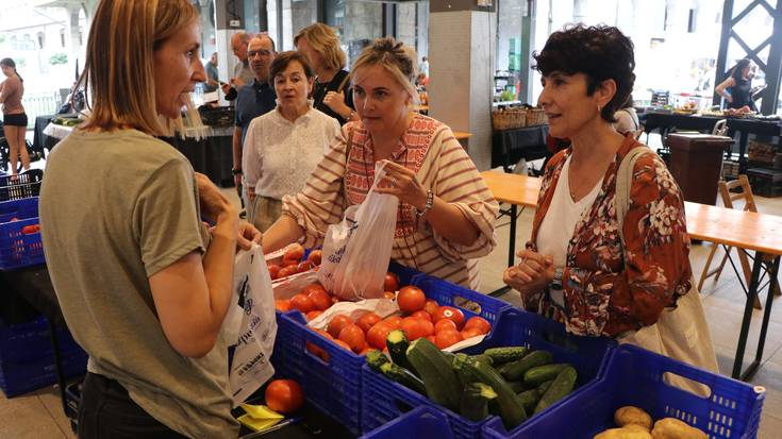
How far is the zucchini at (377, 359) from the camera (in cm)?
131.6
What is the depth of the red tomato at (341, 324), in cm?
168.4
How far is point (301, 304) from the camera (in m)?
1.862
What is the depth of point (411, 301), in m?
1.801
